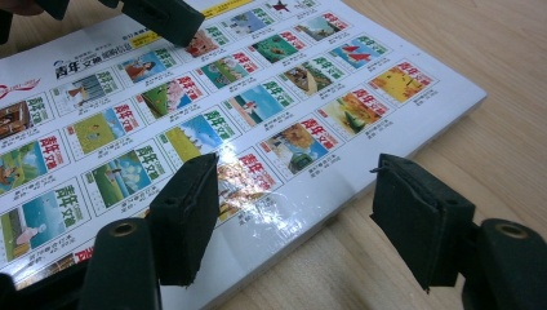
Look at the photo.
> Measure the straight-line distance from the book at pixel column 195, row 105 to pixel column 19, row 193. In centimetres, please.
Looks like 8.9 centimetres.
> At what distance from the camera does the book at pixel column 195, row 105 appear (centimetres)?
15.1 centimetres or so.
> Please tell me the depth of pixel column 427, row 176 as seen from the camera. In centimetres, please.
Close to 7.8 centimetres.
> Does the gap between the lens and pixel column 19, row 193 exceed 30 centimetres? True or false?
False
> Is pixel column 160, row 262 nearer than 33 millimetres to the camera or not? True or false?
False
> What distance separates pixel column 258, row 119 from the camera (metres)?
Its depth is about 0.145 metres.
